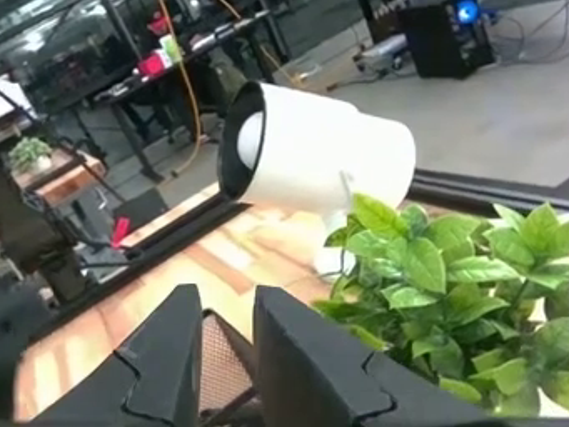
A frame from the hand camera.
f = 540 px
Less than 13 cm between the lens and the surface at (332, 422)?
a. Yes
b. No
a
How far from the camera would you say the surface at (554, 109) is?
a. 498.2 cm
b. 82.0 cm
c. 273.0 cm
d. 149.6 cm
c
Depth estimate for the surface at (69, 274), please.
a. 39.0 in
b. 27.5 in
b
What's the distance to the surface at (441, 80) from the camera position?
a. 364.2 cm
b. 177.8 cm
a
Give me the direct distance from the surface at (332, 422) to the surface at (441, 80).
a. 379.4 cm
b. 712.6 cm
a
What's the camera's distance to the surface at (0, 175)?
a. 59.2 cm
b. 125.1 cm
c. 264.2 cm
a
